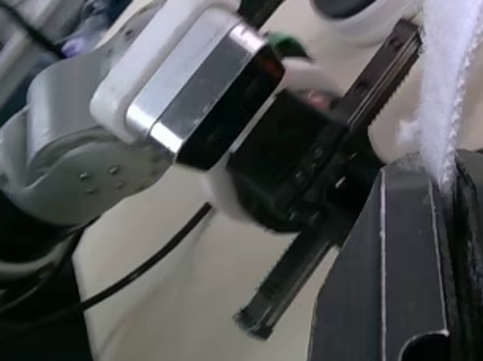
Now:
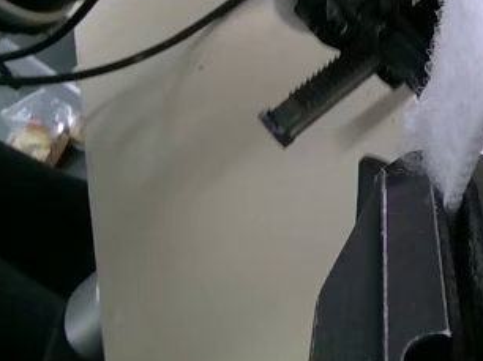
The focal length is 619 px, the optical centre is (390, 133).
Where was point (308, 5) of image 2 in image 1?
[254, 206]
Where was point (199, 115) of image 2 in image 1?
[197, 321]
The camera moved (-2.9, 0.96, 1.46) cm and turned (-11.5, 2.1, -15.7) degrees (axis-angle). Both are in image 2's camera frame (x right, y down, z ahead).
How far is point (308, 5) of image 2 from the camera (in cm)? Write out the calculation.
In image 1: (254, 206)
Lens distortion: small
Corrected for the turn = (254, 206) rotated by (11.5, -2.1, 15.7) degrees = (232, 40)
Shift in x = 232 - 308 = -76 px
Pixels from centre = 232 - 390 = -158 px
Depth = (focal length * move right - pixels from centre * move ahead) / shift = (619 * (-2.9) - (-158) * 1.46) / (-76) = (-1795.1 - (-230.68)) / (-76) = -1564.42 / (-76) = 20.6 cm
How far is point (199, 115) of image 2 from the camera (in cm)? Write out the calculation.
In image 1: (197, 321)
Lens distortion: small
Corrected for the turn = (197, 321) rotated by (11.5, -2.1, 15.7) degrees = (152, 134)
Shift in x = 152 - 199 = -47 px
Pixels from centre = 152 - 390 = -238 px
Depth = (focal length * move right - pixels from centre * move ahead) / shift = (619 * (-2.9) - (-238) * 1.46) / (-47) = (-1795.1 - (-347.48)) / (-47) = -1447.62 / (-47) = 30.8 cm
